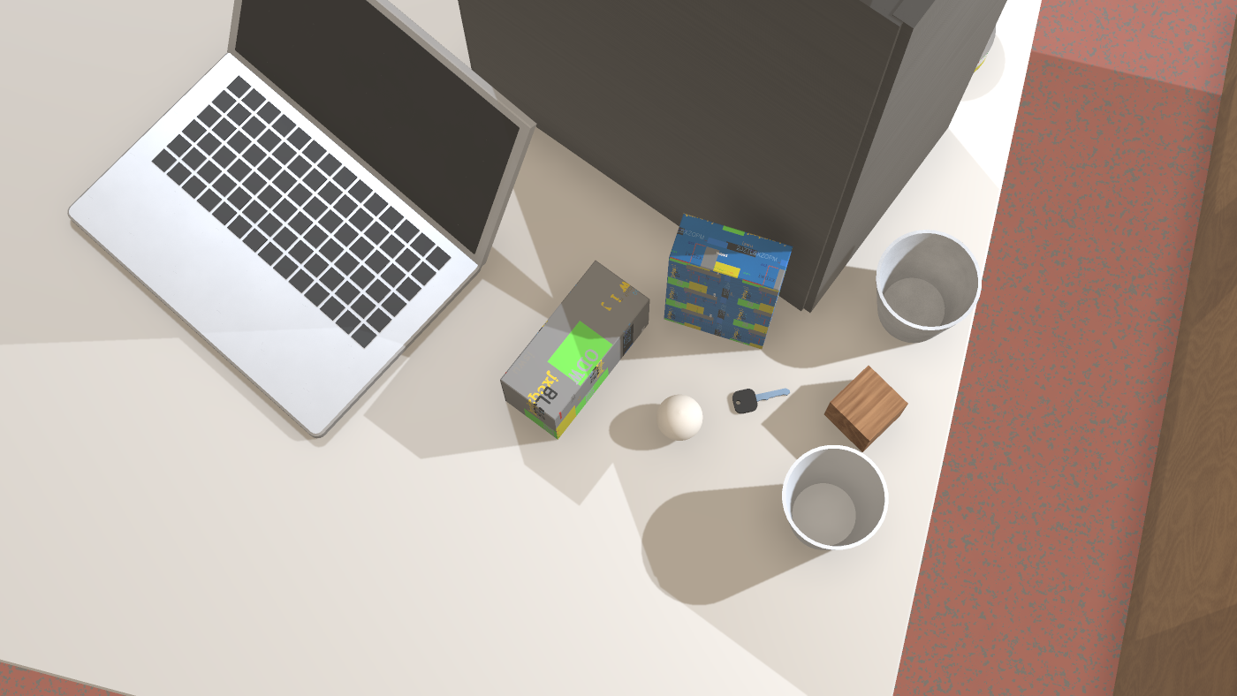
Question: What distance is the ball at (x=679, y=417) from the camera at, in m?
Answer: 1.48

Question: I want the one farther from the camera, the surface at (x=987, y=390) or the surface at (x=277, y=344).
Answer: surface at (x=987, y=390)

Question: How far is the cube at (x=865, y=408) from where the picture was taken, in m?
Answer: 1.48

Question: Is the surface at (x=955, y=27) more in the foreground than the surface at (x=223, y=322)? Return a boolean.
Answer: True

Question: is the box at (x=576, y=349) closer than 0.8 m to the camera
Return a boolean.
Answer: False

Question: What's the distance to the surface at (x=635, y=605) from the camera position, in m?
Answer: 1.48

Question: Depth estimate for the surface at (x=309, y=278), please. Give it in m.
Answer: 1.54

